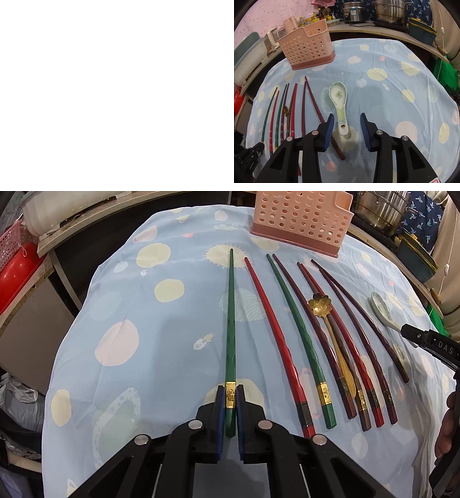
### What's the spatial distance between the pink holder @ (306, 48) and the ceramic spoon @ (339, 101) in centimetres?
20.6

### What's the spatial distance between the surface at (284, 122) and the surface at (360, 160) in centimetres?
18.3

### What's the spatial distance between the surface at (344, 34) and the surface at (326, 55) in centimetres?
46.5

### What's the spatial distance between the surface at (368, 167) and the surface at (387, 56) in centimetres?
28.5

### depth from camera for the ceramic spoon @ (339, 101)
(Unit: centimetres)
16.3

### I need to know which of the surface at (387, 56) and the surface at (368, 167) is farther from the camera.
surface at (387, 56)

